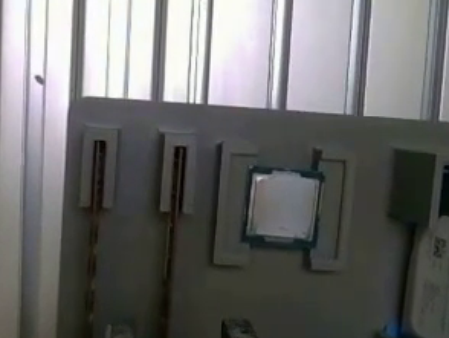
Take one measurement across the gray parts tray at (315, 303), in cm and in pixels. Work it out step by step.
Actual size ≈ 17.0 cm
Edge pixels: (60, 290), (399, 312)
Size in the image = sqrt((399 - 60)^2 + (312 - 290)^2) = 340 px
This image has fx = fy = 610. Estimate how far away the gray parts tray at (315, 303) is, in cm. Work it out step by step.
Distance = focal length * actual size / size in the image = 610 * 17.0 / 340 = 30.5 cm
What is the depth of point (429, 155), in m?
0.264
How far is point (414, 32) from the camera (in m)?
0.297
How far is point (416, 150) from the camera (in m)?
0.293
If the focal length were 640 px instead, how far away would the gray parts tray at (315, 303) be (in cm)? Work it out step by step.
Distance = focal length * actual size / size in the image = 640 * 17.0 / 340 = 32.0 cm
